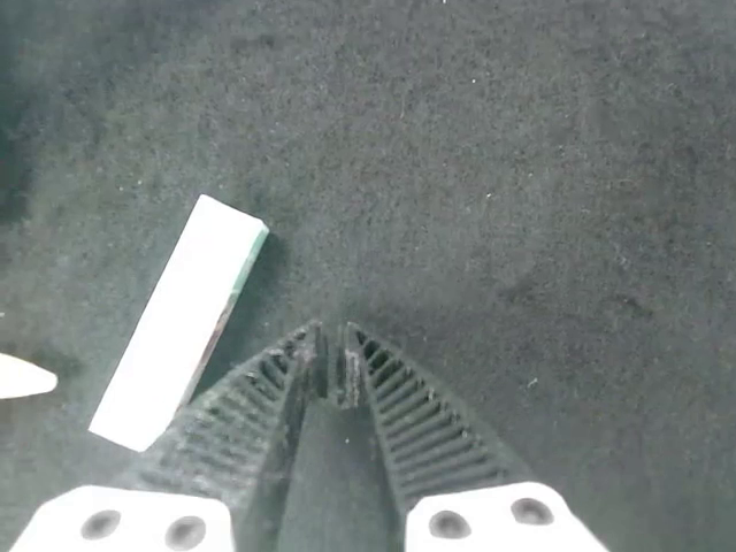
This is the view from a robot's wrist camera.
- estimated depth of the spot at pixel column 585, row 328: 14.3 cm
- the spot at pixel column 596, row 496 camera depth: 14.1 cm
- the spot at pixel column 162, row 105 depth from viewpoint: 14.0 cm
